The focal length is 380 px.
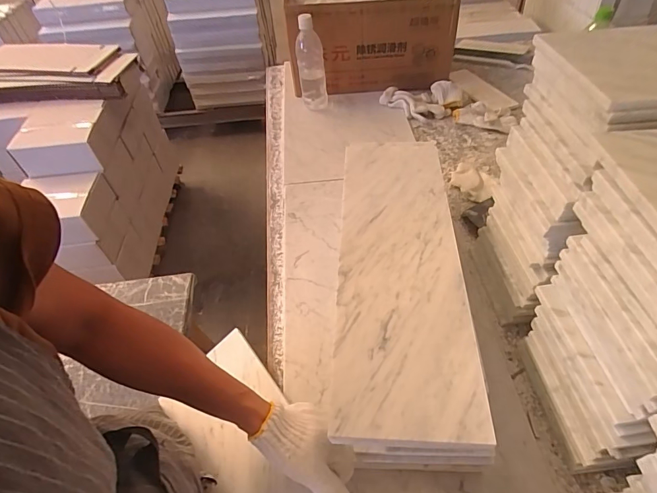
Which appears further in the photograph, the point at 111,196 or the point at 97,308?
the point at 111,196

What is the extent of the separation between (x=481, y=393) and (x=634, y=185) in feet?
0.715

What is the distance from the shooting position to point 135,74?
1.606m

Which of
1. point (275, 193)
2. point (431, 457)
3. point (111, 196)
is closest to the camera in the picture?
point (431, 457)

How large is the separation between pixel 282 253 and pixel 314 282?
9.1cm

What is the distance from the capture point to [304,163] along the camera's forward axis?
0.835 metres

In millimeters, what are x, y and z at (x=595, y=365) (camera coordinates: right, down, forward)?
(259, 115, 360)

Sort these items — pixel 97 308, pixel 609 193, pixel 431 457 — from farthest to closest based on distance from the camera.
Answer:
pixel 431 457
pixel 97 308
pixel 609 193

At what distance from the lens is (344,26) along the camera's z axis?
882mm

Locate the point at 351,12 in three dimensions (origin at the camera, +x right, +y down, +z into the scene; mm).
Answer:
(51, -515, 854)

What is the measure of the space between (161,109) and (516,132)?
258.7cm

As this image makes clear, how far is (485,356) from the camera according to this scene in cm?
50.0

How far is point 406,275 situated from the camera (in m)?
0.452

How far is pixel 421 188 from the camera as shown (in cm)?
55.4

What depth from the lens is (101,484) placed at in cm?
22.8

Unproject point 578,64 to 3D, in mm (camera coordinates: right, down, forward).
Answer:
(232, -168, 353)

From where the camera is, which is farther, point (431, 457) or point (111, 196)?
point (111, 196)

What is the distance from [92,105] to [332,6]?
1.035 metres

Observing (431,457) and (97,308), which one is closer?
(97,308)

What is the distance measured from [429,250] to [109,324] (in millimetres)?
358

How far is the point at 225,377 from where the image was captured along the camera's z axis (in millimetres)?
388

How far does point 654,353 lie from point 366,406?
237 millimetres

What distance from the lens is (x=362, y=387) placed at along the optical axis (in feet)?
1.212
